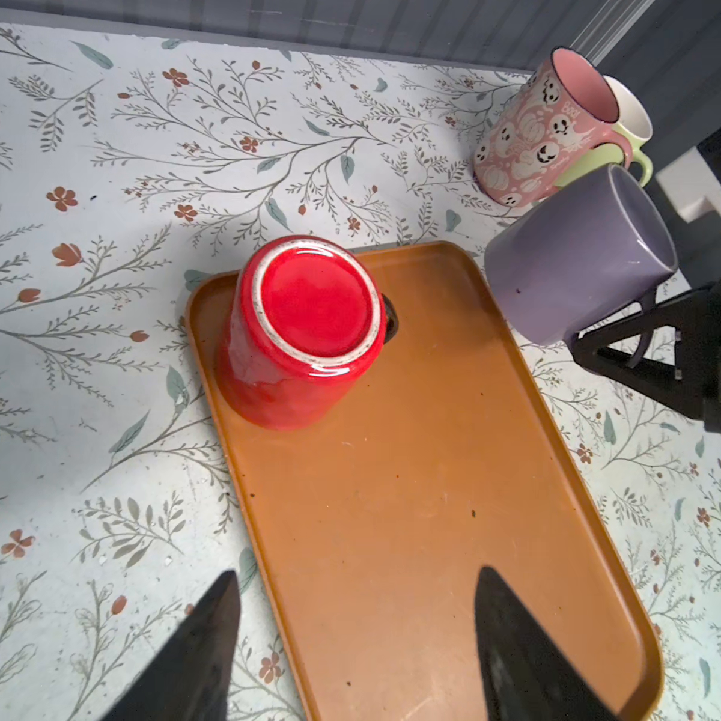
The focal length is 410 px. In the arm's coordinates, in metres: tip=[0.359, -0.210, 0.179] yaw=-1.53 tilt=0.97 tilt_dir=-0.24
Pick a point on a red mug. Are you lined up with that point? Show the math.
Red mug: pixel (310, 324)
Where the gripper would land if lowered straight down: (245, 581)
Gap right in the picture ~ 0.007 m
Gap up in the picture ~ 0.110 m
Picture right, in the arm's axes = (cos(yaw), sin(yaw)) = (cos(-1.53), sin(-1.53)) = (0.041, -0.999)
Picture up, in the arm's axes = (-sin(yaw), cos(yaw)) = (0.999, 0.041)
Move = gap right * picture right + gap up * picture up = 0.007 * (0.041, -0.999) + 0.110 * (0.999, 0.041) = (0.110, -0.002) m
Goal = tip + move = (0.359, -0.210) + (0.110, -0.002) = (0.469, -0.212) m
Length of the move = sqrt(0.110**2 + (-0.002)**2) = 0.110 m
Lined up (within 0.02 m)? 0.110 >= 0.02, so no
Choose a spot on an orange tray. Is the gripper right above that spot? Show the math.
Orange tray: pixel (430, 484)
Where the gripper would land if lowered straight down: (245, 581)
Gap right in the picture ~ 0.126 m
Gap up in the picture ~ 0.057 m
Picture right, in the arm's axes = (cos(yaw), sin(yaw)) = (cos(-1.53), sin(-1.53)) = (0.041, -0.999)
Picture up, in the arm's axes = (-sin(yaw), cos(yaw)) = (0.999, 0.041)
Move = gap right * picture right + gap up * picture up = 0.126 * (0.041, -0.999) + 0.057 * (0.999, 0.041) = (0.062, -0.124) m
Goal = tip + move = (0.359, -0.210) + (0.062, -0.124) = (0.421, -0.334) m
Length of the move = sqrt(0.062**2 + (-0.124)**2) = 0.139 m
Lined up (within 0.02 m)? 0.139 >= 0.02, so no
